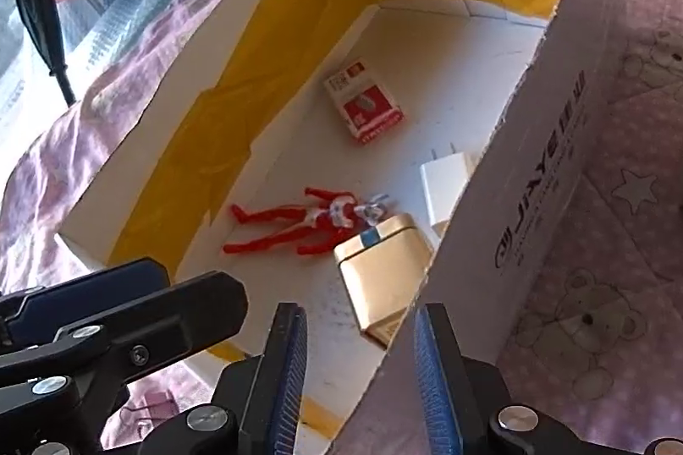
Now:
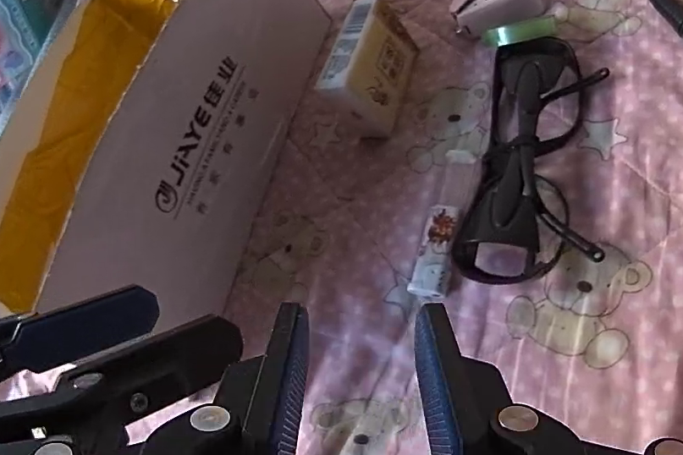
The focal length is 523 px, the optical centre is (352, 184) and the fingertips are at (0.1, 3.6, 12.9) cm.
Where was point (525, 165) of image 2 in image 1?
out of view
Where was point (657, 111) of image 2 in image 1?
out of view
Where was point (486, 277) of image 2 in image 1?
out of view
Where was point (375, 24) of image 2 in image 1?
out of view
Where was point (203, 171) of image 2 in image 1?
[534, 214]
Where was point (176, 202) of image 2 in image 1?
[508, 254]
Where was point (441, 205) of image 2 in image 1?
out of view
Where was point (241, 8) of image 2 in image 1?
[600, 11]
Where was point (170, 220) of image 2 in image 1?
[498, 276]
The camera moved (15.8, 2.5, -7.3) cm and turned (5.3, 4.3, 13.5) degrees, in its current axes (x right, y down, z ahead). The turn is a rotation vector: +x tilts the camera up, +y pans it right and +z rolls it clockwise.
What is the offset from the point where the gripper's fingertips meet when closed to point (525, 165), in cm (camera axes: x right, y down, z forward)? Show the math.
In image 1: out of view, so can't triangulate
Estimated depth: about 23.9 cm
Right of the camera: about 8.2 cm
Down from the camera: about -0.9 cm
Offset = (right, down, depth) - fingertips = (8.2, -0.9, 23.9) - (0.1, 3.6, 12.9) = (8.1, -4.5, 11.0) cm
Between the fingers? no
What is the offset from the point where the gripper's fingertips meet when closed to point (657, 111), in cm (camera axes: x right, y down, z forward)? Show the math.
In image 1: out of view, so can't triangulate
Estimated depth: about 23.8 cm
Right of the camera: about 15.9 cm
Down from the camera: about -3.9 cm
Offset = (right, down, depth) - fingertips = (15.9, -3.9, 23.8) - (0.1, 3.6, 12.9) = (15.8, -7.5, 10.9) cm
Between the fingers? no
